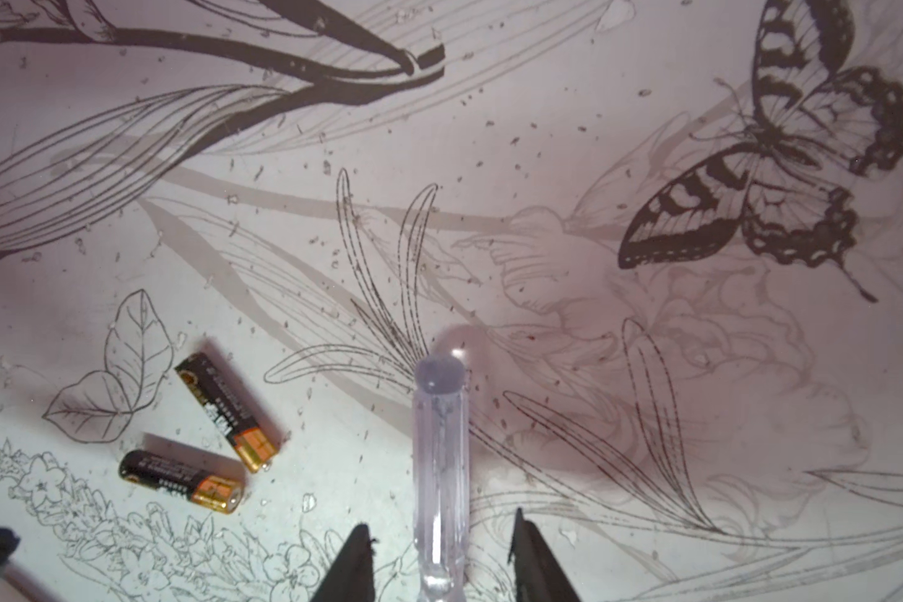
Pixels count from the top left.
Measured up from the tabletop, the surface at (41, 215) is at 0 millimeters.
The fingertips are 42 millimeters off the tabletop.
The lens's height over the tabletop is 132 millimeters.
